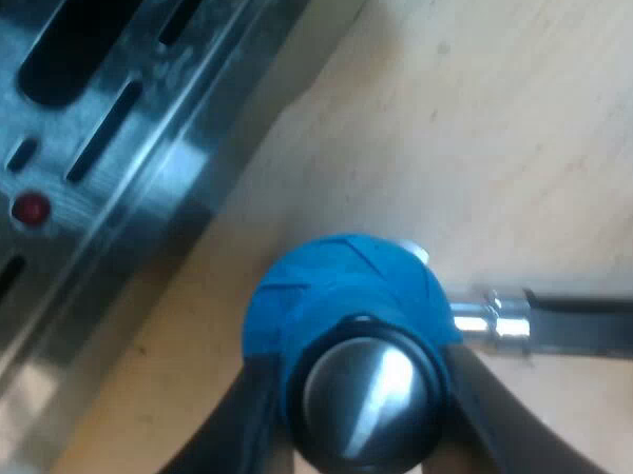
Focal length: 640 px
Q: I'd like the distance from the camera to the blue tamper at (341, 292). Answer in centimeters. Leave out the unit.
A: 12.1
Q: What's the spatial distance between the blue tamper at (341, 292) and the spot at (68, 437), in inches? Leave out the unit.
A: 5.4
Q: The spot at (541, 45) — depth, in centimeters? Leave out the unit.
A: 25.4
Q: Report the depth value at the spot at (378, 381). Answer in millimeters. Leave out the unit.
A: 94
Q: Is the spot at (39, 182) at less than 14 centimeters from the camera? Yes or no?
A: No.
